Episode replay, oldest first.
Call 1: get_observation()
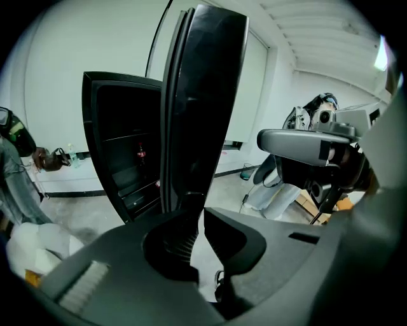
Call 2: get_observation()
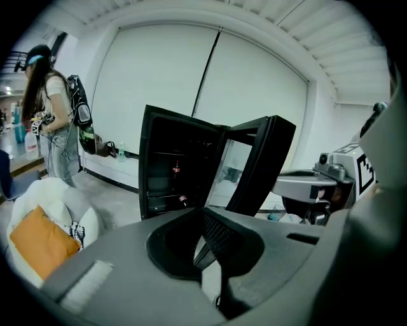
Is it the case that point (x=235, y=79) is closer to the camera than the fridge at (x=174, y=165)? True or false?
false
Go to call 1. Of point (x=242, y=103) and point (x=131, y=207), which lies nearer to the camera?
Point (x=131, y=207) is closer.
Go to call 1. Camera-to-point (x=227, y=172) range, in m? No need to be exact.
I'd say 1.8 m.
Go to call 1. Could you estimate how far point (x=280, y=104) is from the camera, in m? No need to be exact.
The depth is 1.5 m.
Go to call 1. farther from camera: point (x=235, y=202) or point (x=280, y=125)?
I'd go with point (x=280, y=125).
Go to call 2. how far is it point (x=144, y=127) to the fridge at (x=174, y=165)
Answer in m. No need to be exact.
About 0.5 m.
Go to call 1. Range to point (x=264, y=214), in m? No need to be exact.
The camera is 1.0 m from point (x=264, y=214).
